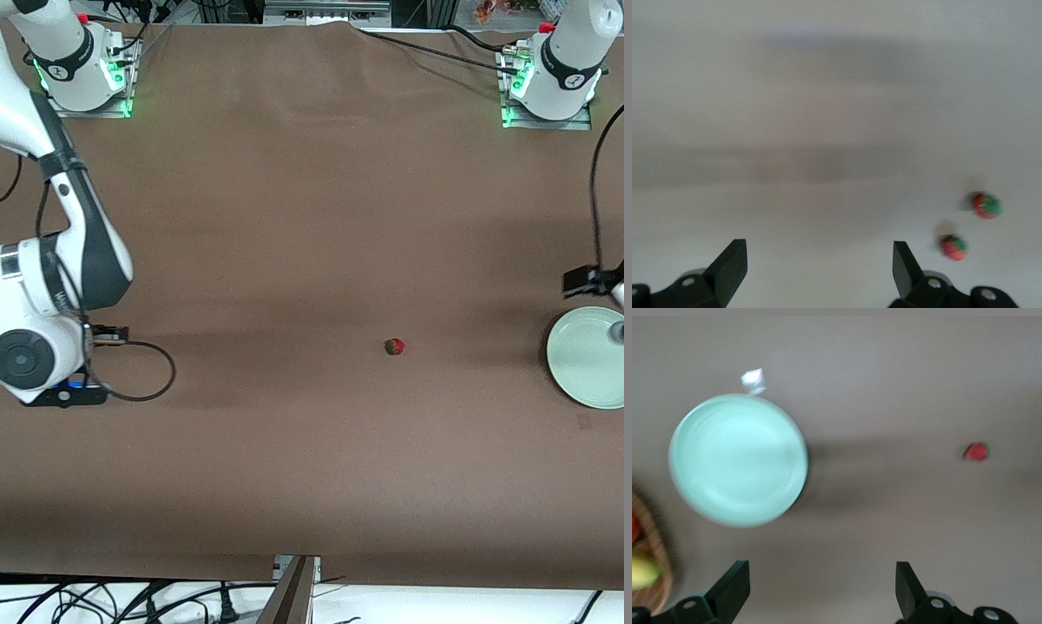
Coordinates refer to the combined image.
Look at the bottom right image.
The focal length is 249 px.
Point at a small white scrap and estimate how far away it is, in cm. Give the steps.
Location: (752, 381)
Edge pixels: (742, 386), (764, 380)
Size in pixels = sqrt((764 - 742)^2 + (386 - 380)^2) = 23 px
True size: about 3.2 cm
Distance from the camera = focal length * true size / size in pixels = 249 * 3.2 / 23 = 34.6 cm
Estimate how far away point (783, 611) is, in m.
0.470
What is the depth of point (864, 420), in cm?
38.9
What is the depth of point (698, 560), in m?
0.433
